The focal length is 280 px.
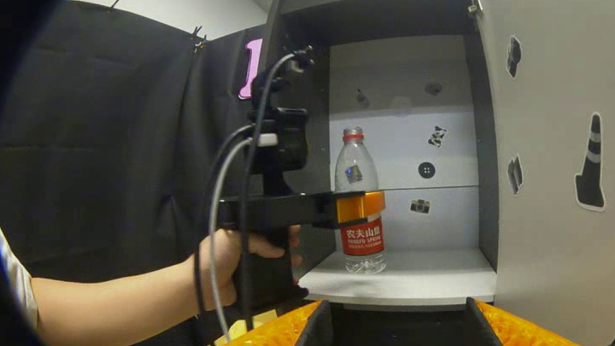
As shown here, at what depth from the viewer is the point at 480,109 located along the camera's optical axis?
1.564 ft

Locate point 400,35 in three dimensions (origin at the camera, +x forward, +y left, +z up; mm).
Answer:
(624, -214, 427)

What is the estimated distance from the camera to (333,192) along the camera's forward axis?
287 mm

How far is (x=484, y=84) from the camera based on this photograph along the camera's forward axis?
0.403 m

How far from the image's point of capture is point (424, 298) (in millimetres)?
349

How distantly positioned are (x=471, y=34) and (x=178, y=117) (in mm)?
1215

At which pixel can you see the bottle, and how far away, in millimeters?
(360, 173), 380 millimeters

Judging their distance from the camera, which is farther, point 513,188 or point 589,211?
point 513,188

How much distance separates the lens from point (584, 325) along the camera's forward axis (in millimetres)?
76

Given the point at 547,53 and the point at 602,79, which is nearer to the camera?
the point at 602,79

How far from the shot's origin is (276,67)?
0.256 metres

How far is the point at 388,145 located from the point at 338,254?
33.4 centimetres

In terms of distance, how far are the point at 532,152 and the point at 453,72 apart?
1.699 ft

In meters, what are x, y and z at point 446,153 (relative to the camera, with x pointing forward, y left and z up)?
(0.600, -0.331, 0.059)

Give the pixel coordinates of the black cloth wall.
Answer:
(121, 151)

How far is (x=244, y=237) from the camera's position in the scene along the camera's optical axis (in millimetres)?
238

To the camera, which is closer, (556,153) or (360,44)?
(556,153)

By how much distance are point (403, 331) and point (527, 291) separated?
450mm

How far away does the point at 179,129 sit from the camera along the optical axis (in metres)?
1.171
